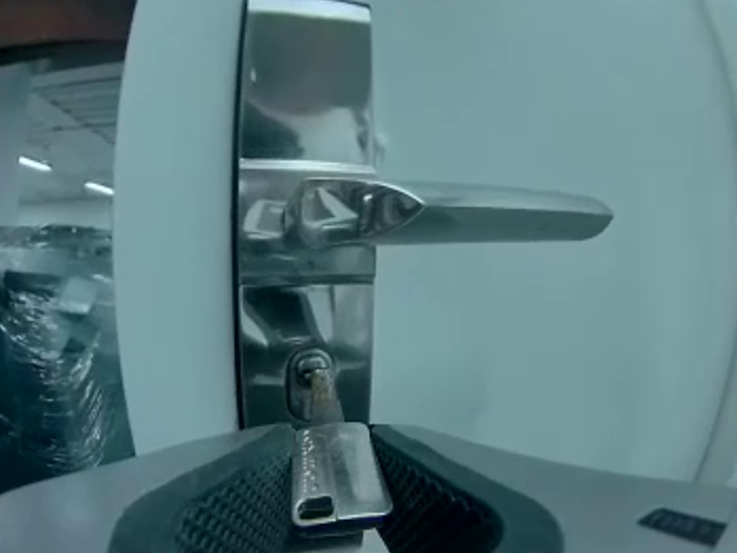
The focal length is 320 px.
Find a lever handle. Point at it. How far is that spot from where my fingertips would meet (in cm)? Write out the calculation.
Where the fingertips would meet: pixel (348, 420), depth ≈ 11.0 cm
Lever handle: pixel (387, 203), depth ≈ 11.0 cm
Forward = object depth - fingertip depth = 11.0 - 11.0 = 0.0 cm
Right of the fingertips ≈ 1.4 cm
Down from the fingertips ≈ -7.9 cm
Total distance = √(forward² + right² + down²) = √(0.0² + 1.4² + (-7.9)²) = 8.0 cm
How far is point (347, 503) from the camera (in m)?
0.082
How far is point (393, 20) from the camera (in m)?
0.151
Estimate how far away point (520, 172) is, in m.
0.175
